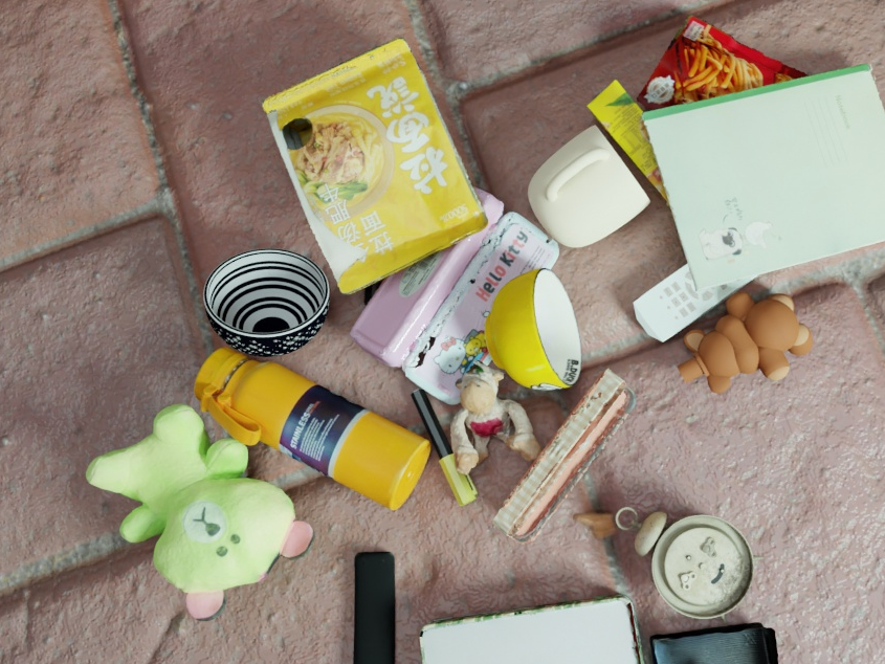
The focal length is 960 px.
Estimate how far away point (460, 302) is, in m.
0.919
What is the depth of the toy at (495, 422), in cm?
92.9
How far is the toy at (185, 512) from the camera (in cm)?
93.1
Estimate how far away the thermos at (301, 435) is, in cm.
93.7
